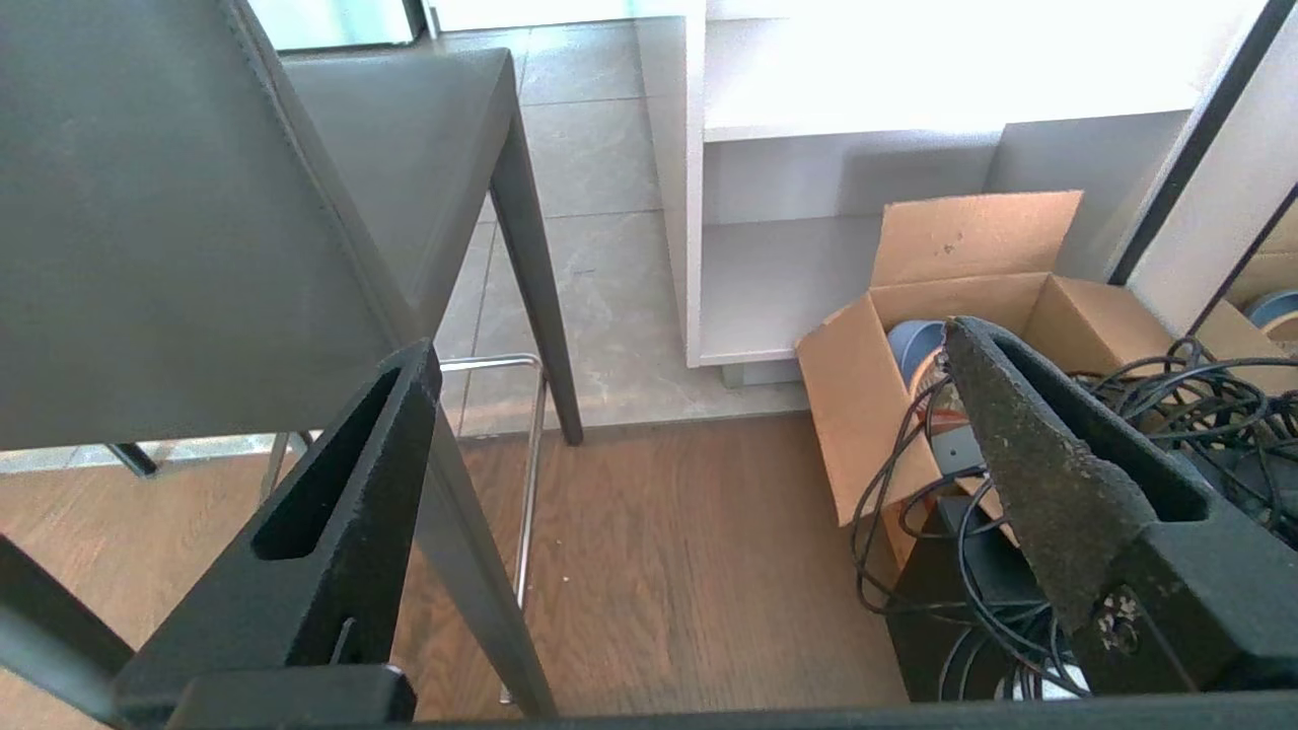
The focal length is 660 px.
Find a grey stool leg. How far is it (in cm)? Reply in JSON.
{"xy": [452, 533], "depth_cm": 40.1}
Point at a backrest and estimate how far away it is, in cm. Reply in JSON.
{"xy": [205, 312], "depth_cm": 26.7}
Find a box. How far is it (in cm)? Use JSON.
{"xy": [966, 254], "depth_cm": 80.7}
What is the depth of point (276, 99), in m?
0.213
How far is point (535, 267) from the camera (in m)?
0.714
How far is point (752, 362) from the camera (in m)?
1.020
